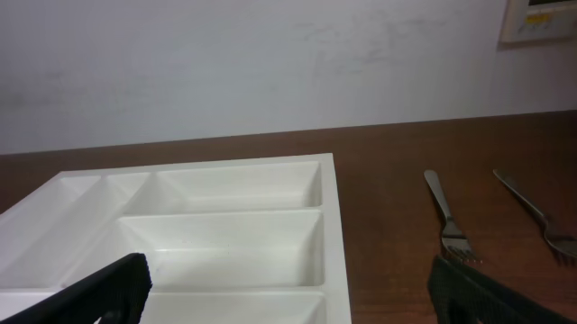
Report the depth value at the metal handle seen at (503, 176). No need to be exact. 40 cm
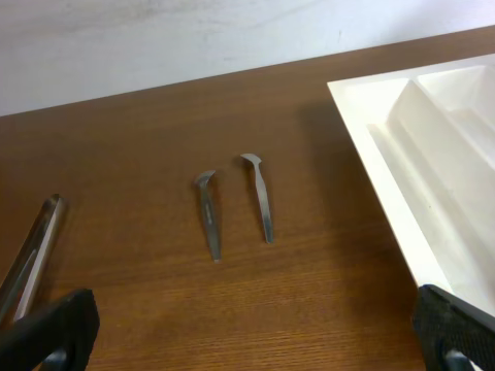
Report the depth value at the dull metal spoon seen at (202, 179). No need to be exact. 37 cm
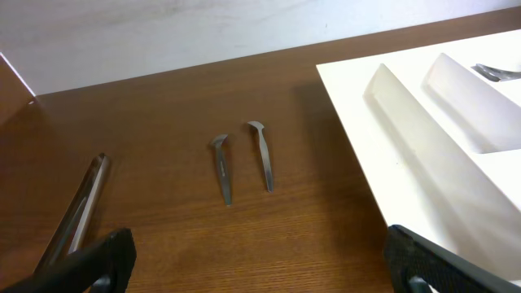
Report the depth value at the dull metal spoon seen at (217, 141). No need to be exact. 38 cm
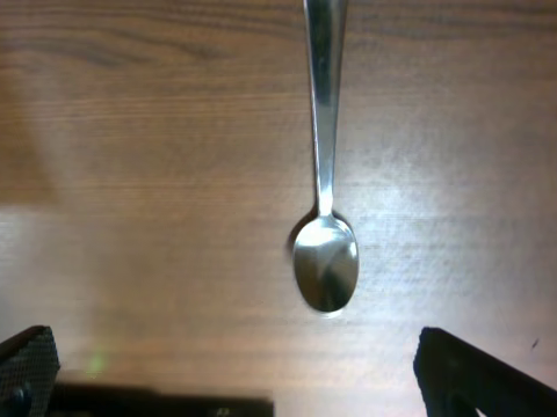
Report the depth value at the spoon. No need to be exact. 24 cm
